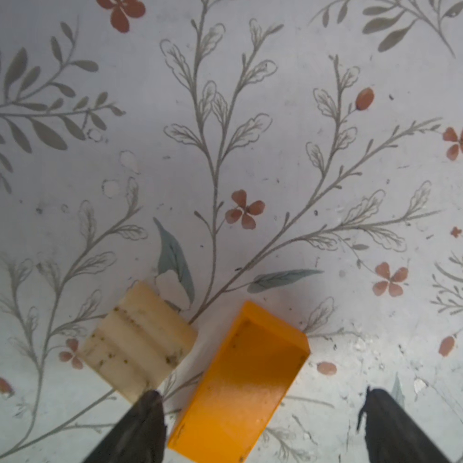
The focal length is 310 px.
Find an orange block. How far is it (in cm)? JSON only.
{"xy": [241, 389], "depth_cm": 11.5}
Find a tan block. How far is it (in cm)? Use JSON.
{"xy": [137, 340], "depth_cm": 11.1}
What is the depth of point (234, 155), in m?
0.116
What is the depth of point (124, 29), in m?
0.110
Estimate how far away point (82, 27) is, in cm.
10.9
